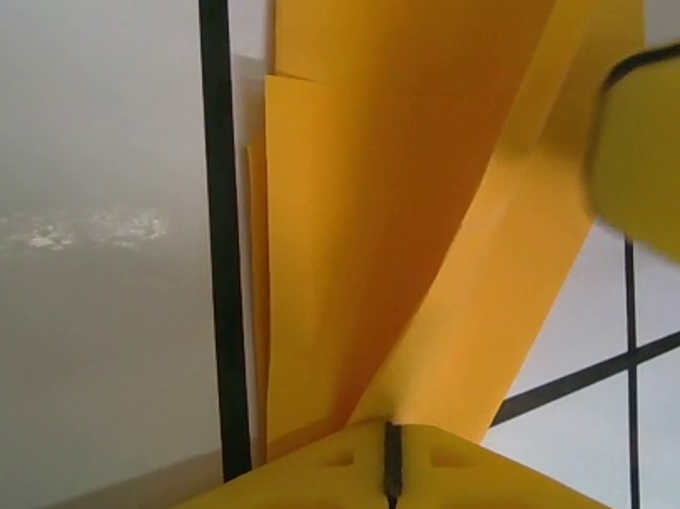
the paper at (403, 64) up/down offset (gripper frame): 49 mm up.
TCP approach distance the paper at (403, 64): 29 mm.
